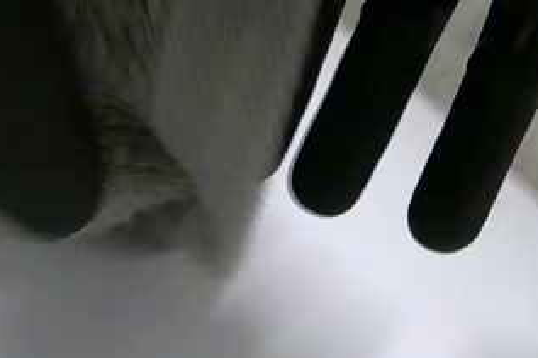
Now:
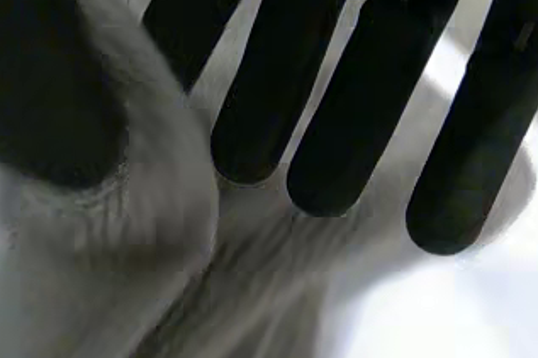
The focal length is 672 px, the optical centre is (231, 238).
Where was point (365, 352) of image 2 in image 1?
out of view
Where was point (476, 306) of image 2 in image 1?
out of view
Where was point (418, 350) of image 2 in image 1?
out of view
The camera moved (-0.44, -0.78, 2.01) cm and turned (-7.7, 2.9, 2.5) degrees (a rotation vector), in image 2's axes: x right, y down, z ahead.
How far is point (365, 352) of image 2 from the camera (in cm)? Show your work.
In image 1: out of view, so can't triangulate
Estimated depth: about 19.3 cm
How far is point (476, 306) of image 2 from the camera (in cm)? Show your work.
In image 1: out of view, so can't triangulate
Estimated depth: about 24.9 cm
